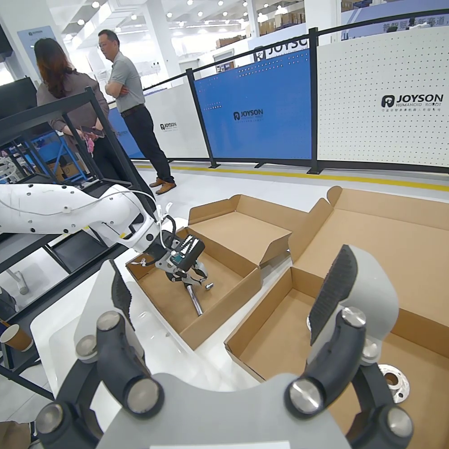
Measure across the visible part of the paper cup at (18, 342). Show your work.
Real size ≈ 9.3 cm
Edges: (5, 329), (26, 350)
Apparent size = √((26 − 5)² + (350 − 329)²) = 30 px
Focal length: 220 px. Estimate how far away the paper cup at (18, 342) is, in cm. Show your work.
Distance from the camera = focal length × real size / apparent size = 220 × 9.3 / 30 = 68.2 cm
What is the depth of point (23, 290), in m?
1.203
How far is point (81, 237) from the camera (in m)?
1.475
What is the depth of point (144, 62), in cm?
329.6
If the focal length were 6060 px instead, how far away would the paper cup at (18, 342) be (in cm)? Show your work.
Distance from the camera = focal length × real size / apparent size = 6060 × 9.3 / 30 = 1878.6 cm
